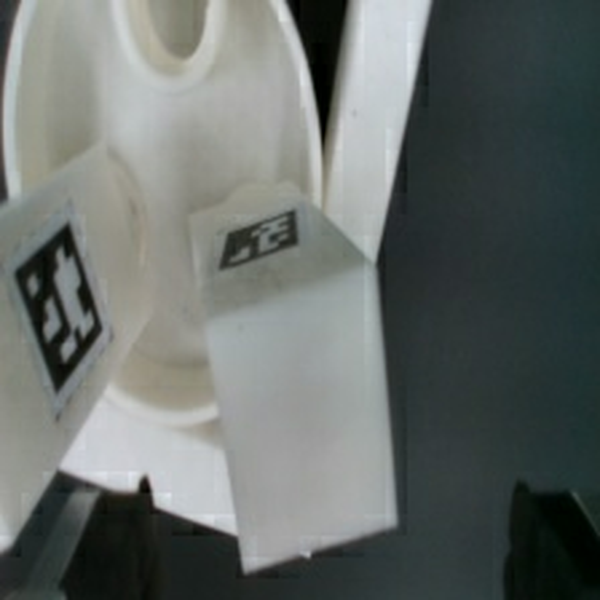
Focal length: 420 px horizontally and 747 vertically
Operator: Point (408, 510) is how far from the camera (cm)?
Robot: roughly 20.7 centimeters
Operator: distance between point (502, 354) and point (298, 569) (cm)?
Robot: roughly 11.2 centimeters
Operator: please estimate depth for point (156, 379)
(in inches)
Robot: roughly 6.6 inches
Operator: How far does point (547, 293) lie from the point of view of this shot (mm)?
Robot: roughly 188 millimeters
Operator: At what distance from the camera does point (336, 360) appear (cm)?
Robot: roughly 8.7 centimeters
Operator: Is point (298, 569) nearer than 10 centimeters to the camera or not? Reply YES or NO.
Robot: NO
